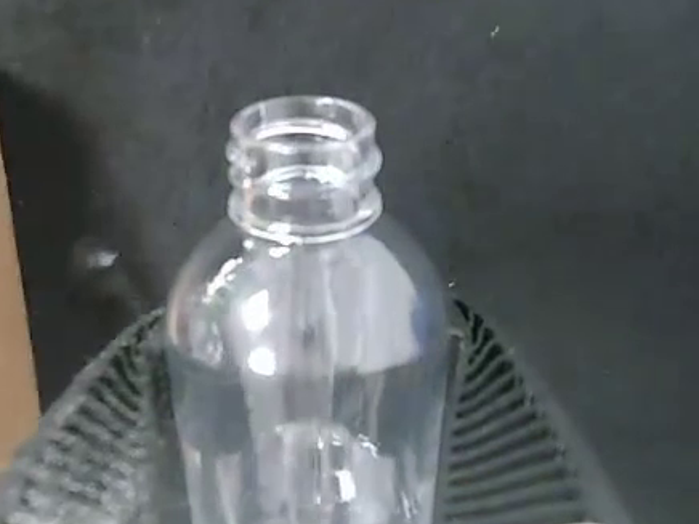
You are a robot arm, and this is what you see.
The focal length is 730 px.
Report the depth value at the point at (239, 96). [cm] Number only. 22.0
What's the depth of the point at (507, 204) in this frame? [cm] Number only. 21.4
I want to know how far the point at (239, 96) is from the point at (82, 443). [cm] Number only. 14.4
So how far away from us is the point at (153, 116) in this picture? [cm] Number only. 22.0
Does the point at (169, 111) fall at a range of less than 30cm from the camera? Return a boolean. true
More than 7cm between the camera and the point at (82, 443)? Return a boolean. true
